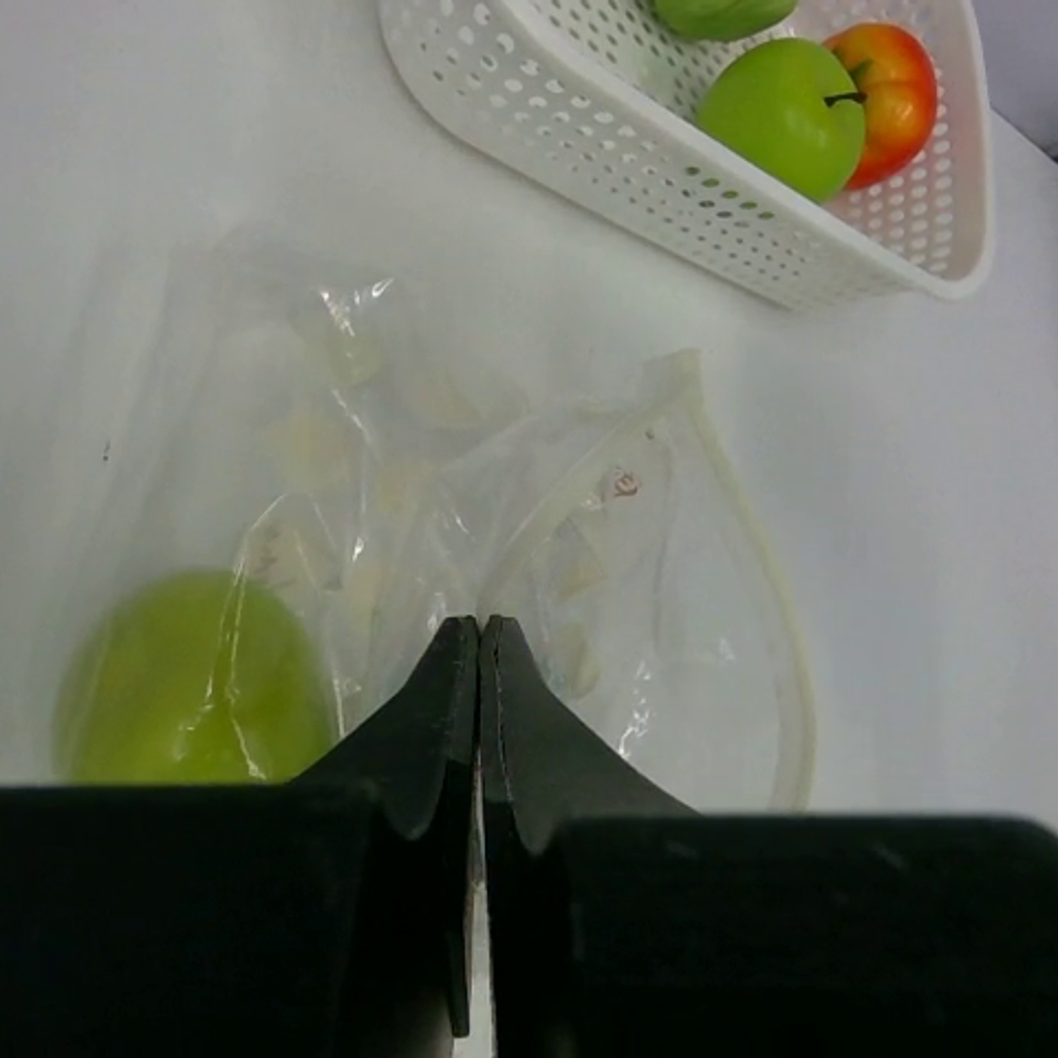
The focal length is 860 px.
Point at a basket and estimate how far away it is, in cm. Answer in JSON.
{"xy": [578, 93], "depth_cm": 29.9}
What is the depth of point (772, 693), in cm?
42.1
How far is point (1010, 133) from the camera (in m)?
0.70
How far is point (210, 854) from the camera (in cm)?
3.3
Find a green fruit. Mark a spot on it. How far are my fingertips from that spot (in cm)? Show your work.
Where the fingertips would meet: pixel (479, 641), depth ≈ 14.9 cm
Green fruit: pixel (195, 684), depth ≈ 26.2 cm
Ahead = object depth − fingertip depth = 26.2 − 14.9 = 11.3 cm
Right of the fingertips ≈ -8.6 cm
Down from the fingertips ≈ 2.8 cm
Straight-line distance = √(ahead² + right² + down²) = √(11.3² + (-8.6)² + 2.8²) = 14.5 cm
